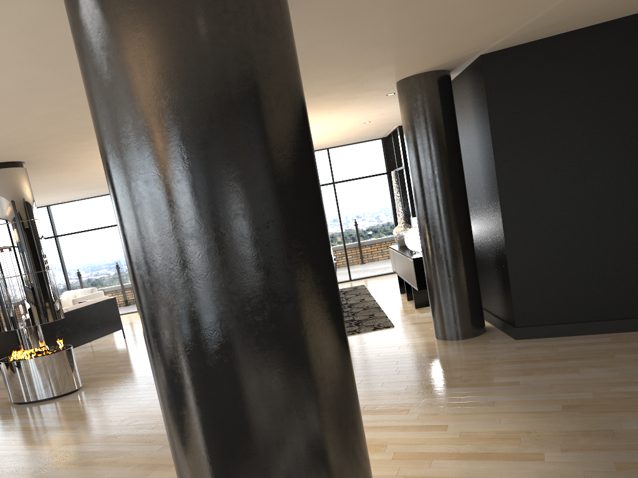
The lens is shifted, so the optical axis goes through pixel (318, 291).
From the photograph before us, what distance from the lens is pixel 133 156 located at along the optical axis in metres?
2.04

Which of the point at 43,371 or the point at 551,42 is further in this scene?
the point at 43,371

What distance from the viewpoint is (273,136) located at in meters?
2.16

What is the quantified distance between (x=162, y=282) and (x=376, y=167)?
372 inches

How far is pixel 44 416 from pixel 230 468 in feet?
14.6

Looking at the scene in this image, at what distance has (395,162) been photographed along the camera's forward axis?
10643 mm

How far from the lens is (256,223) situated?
2.14m

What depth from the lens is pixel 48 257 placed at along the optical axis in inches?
253

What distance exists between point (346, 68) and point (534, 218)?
7.29 ft

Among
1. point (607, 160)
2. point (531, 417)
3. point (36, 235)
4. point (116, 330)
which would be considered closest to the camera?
point (531, 417)

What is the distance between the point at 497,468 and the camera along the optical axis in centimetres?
315

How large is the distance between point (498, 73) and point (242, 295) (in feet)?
13.2

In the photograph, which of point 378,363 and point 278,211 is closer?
point 278,211

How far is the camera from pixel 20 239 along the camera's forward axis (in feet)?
20.2

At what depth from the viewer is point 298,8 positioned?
3.05 m

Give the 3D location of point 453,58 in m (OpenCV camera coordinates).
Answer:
(1.23, -2.13, 5.03)

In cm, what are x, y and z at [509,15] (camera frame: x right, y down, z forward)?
(138, -199, 397)

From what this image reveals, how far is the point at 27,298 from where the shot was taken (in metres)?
6.23

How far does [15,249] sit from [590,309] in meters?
6.06

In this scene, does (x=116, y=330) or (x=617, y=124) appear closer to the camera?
(x=617, y=124)

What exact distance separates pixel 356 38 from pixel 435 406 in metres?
2.74

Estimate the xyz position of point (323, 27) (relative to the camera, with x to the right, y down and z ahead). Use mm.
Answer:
(25, -1663, 3461)

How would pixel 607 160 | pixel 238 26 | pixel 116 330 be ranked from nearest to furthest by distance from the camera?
1. pixel 238 26
2. pixel 607 160
3. pixel 116 330
